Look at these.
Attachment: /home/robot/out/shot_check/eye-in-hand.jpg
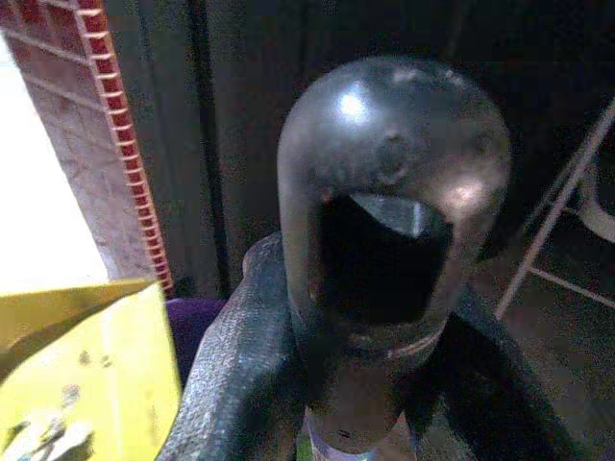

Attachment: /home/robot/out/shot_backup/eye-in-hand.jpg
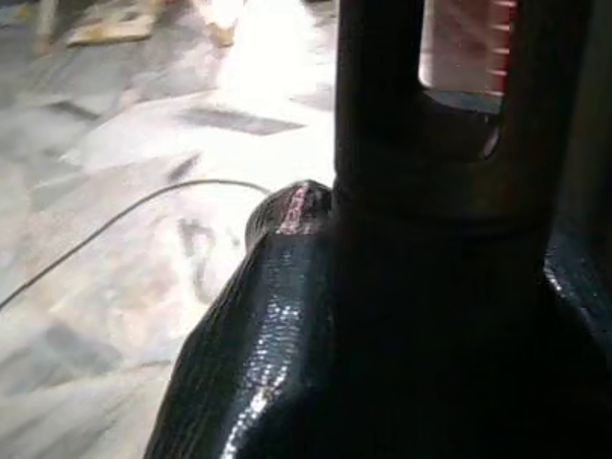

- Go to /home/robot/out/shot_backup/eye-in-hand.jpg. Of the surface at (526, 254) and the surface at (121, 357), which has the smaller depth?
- The surface at (526, 254).
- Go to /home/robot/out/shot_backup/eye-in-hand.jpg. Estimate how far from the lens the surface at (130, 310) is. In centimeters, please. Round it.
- About 119 cm.
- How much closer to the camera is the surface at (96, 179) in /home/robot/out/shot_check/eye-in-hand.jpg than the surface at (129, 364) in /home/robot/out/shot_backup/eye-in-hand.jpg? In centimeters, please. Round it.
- 50 cm.
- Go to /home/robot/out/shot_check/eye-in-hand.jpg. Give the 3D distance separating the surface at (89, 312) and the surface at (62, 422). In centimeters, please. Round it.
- About 15 cm.
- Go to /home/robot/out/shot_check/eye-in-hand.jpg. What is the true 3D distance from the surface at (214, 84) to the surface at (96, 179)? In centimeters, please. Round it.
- About 25 cm.
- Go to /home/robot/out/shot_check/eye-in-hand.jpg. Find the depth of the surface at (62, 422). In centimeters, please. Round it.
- About 45 cm.
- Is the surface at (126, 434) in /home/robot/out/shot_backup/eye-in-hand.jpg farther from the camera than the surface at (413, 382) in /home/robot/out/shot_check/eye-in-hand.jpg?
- Yes.
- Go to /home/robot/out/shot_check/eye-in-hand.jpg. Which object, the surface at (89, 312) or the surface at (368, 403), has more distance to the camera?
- The surface at (89, 312).
